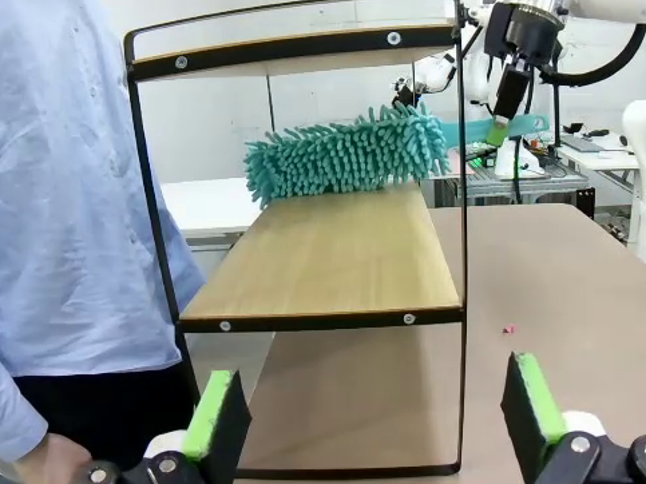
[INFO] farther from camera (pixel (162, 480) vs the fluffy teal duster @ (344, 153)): The fluffy teal duster @ (344, 153)
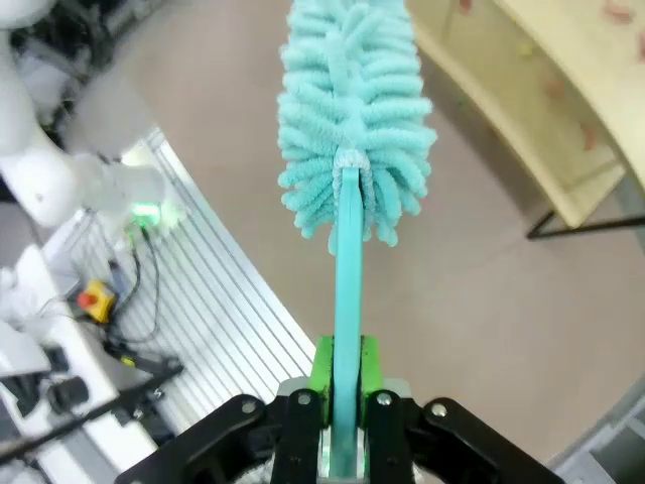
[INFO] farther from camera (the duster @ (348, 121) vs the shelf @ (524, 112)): The shelf
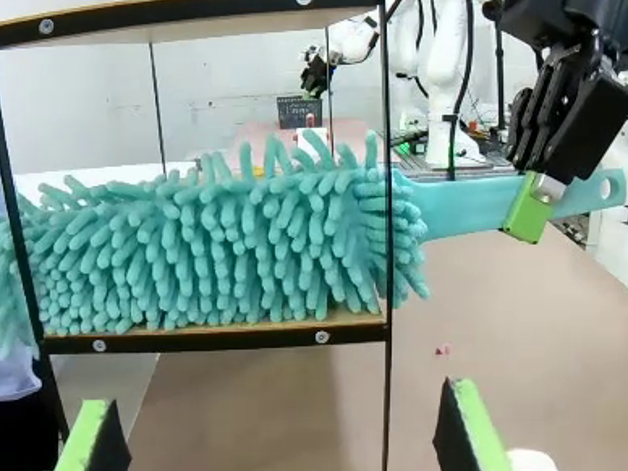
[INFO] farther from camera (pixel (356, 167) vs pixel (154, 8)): Pixel (356, 167)
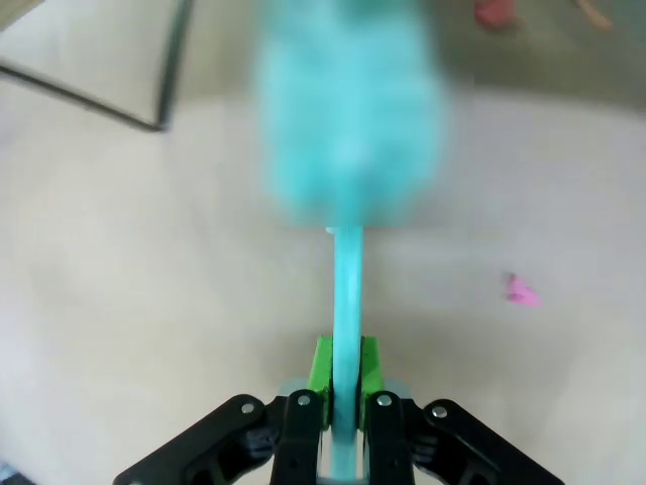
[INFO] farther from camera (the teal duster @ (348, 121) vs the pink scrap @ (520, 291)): The pink scrap
